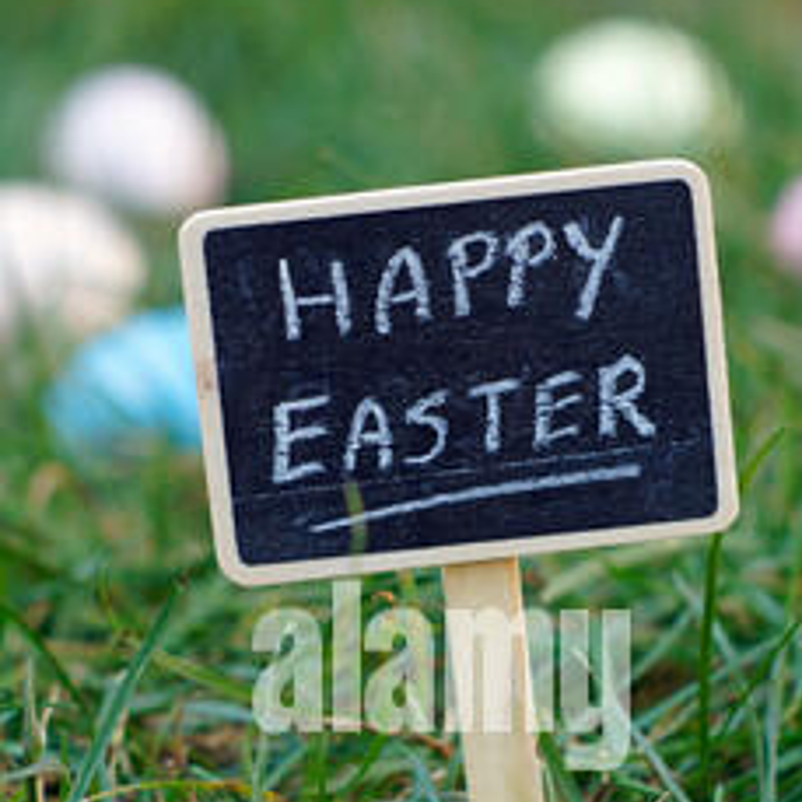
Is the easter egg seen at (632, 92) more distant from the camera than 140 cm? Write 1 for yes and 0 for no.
0
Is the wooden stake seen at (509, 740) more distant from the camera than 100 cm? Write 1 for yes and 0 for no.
0
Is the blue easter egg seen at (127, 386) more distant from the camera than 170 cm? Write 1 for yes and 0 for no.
0
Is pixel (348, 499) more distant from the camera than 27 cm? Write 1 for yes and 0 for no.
1
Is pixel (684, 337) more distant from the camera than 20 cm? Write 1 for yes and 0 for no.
1
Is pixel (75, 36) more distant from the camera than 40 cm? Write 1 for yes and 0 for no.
1
